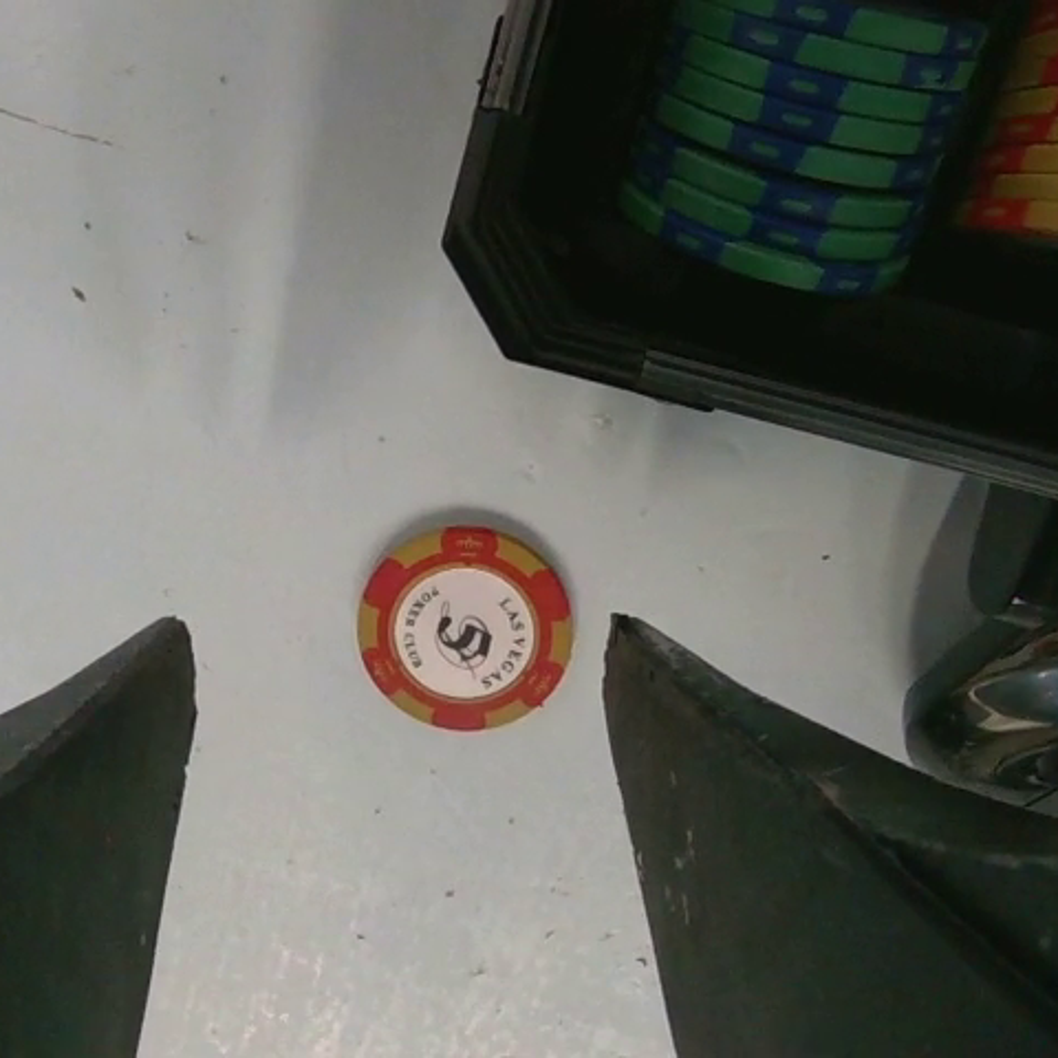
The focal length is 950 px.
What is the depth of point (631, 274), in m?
0.120
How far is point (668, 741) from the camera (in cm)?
11.4
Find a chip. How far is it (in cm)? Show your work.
Position in the image: (461, 618)
Edge pixels: (358, 629), (571, 629)
Size in pixels = 571 − 358 = 213 px
Physical size ≈ 4.0 cm
Distance = focal length × physical size ÷ size in pixels = 950 × 4.0 ÷ 213 = 17.8 cm
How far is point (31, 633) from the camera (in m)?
0.190
